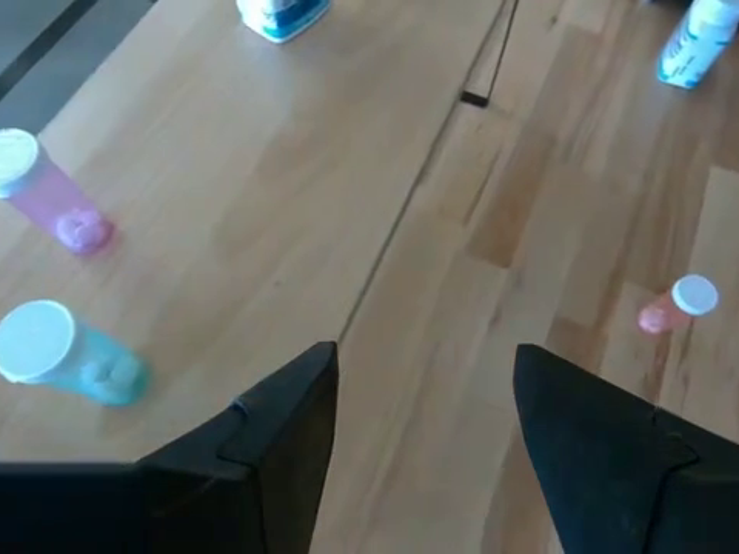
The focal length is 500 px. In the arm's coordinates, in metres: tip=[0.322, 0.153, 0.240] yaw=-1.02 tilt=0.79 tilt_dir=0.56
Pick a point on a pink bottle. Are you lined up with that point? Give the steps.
Pink bottle: pixel (40, 191)
Spot straight below the gripper: (408, 468)
Error right in the image ~ -0.148 m
Error up in the image ~ 0.084 m
Image right, in the arm's axes = (cos(yaw), sin(yaw)) = (cos(-1.02), sin(-1.02)) = (0.523, -0.852)
Image up, in the arm's axes = (-sin(yaw), cos(yaw)) = (0.852, 0.523)
Move = error right * image right + error up * image up = -0.148 * (0.523, -0.852) + 0.084 * (0.852, 0.523) = (-0.006, 0.170) m
Target = tip + move = (0.322, 0.153) + (-0.006, 0.170) = (0.316, 0.323) m
Distance to move = sqrt((-0.006)**2 + 0.170**2) = 0.170 m
Lined up (within 0.02 m)? 0.170 >= 0.02, so no
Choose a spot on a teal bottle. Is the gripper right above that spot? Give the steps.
Teal bottle: pixel (65, 353)
Spot straight below the gripper: (408, 468)
Error right in the image ~ -0.114 m
Error up in the image ~ 0.016 m
Image right, in the arm's axes = (cos(yaw), sin(yaw)) = (cos(-1.02), sin(-1.02)) = (0.523, -0.852)
Image up, in the arm's axes = (-sin(yaw), cos(yaw)) = (0.852, 0.523)
Move = error right * image right + error up * image up = -0.114 * (0.523, -0.852) + 0.016 * (0.852, 0.523) = (-0.046, 0.105) m
Target = tip + move = (0.322, 0.153) + (-0.046, 0.105) = (0.276, 0.258) m
Distance to move = sqrt((-0.046)**2 + 0.105**2) = 0.115 m
Lined up (within 0.02 m)? 0.115 >= 0.02, so no
